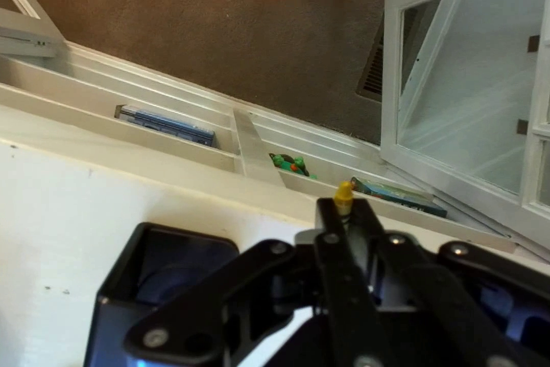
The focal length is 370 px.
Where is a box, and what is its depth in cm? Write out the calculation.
Location: (393, 192)
Edge pixels: (350, 181), (444, 209)
Size in pixels = sqrt((444 - 350)^2 + (209 - 181)^2) = 98 px
Actual size ≈ 21.6 cm
Distance = focal length * actual size / size in pixels = 370 * 21.6 / 98 = 81.6 cm
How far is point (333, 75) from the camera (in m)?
1.232
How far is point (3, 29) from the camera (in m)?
0.754
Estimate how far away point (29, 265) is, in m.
0.191
